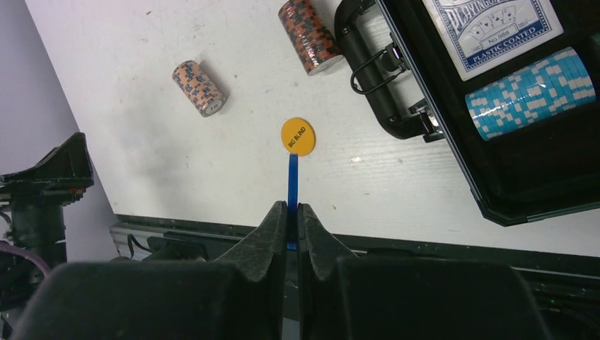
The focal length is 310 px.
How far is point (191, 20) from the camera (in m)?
0.412
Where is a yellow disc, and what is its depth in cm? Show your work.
Pixel: (298, 138)
Endpoints: (284, 123), (311, 150)
Span in pixels = √((311 − 284)² + (150 − 123)²) = 38 px
Actual span ≈ 4.8 cm
Distance from the camera = focal length × actual span / span in pixels = 310 × 4.8 / 38 = 39.2 cm
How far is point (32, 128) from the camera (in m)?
0.684
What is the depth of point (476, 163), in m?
0.243
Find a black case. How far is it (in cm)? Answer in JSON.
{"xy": [532, 169], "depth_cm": 24.3}
